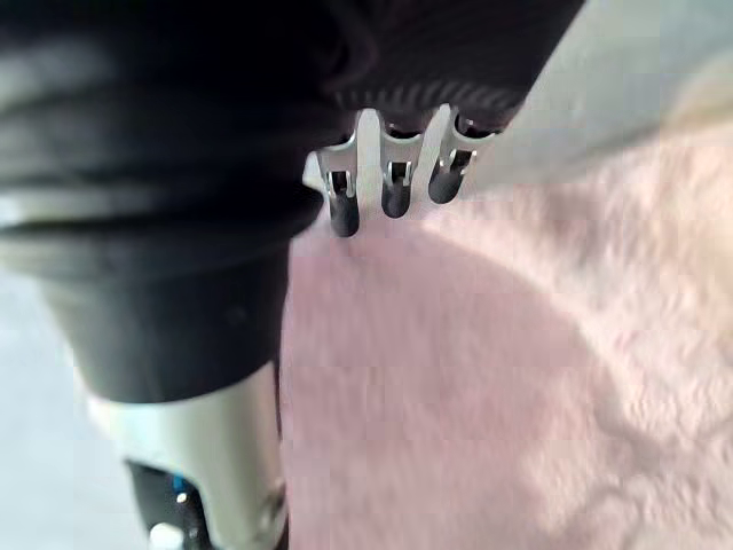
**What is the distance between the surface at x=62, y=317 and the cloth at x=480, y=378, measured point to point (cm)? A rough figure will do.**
19 centimeters.

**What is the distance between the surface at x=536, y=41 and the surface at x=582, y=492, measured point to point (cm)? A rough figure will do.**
23 centimeters.

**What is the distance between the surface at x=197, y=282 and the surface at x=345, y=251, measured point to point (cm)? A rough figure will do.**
13 centimeters.

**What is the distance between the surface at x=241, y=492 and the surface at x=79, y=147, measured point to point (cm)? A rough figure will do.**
6 centimeters.

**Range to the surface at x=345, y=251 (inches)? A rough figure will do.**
7 inches.

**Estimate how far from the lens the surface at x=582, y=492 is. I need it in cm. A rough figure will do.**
20 centimeters.

